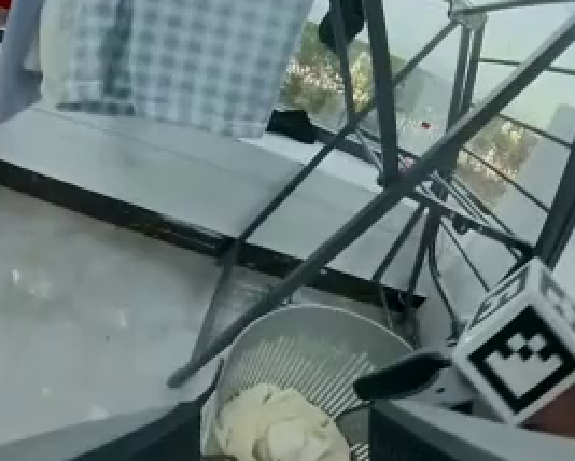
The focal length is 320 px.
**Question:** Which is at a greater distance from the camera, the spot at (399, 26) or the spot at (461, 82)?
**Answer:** spot at (399, 26)

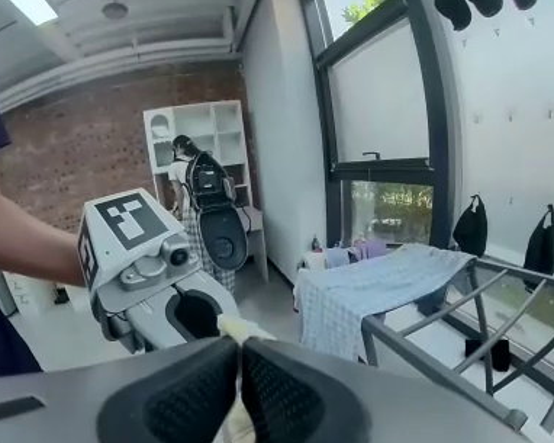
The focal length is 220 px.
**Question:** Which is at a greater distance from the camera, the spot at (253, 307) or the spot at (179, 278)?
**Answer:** spot at (253, 307)

